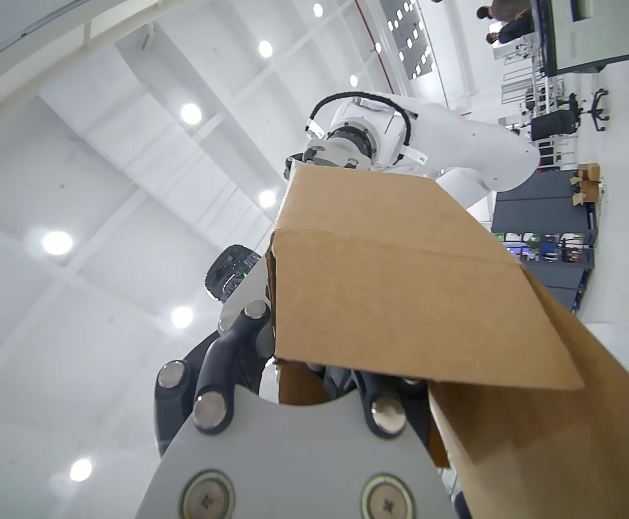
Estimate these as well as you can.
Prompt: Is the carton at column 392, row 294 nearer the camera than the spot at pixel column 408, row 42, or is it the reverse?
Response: The carton at column 392, row 294

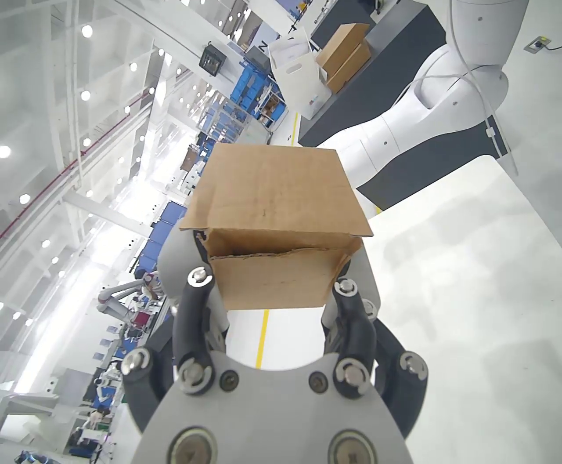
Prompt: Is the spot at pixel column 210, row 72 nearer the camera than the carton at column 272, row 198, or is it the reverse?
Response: The carton at column 272, row 198

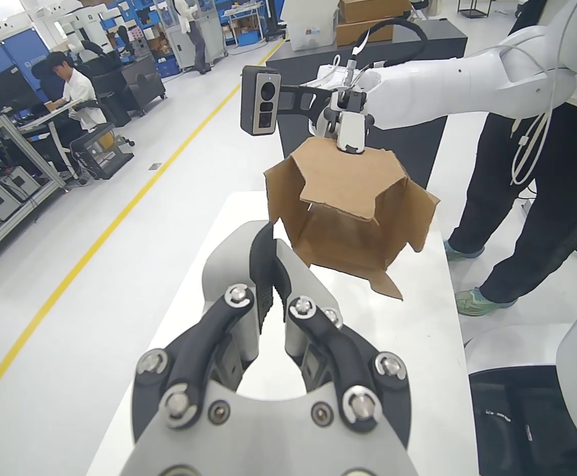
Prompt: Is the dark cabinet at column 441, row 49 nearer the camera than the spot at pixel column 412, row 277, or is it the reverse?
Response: The spot at pixel column 412, row 277

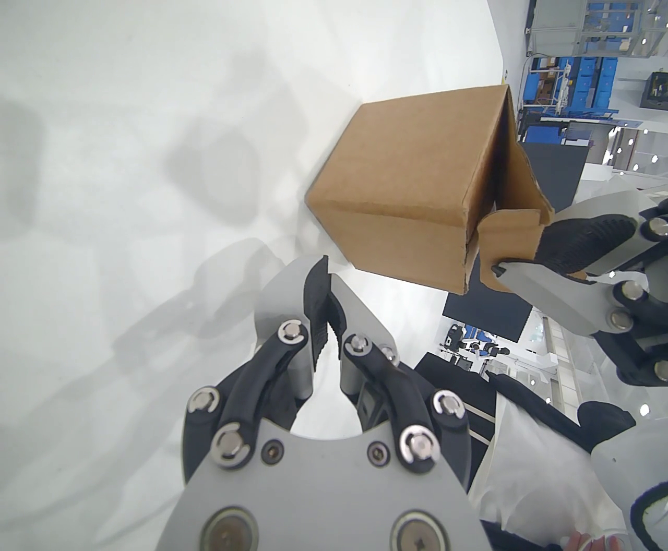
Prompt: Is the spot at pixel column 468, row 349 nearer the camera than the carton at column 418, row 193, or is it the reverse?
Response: The carton at column 418, row 193

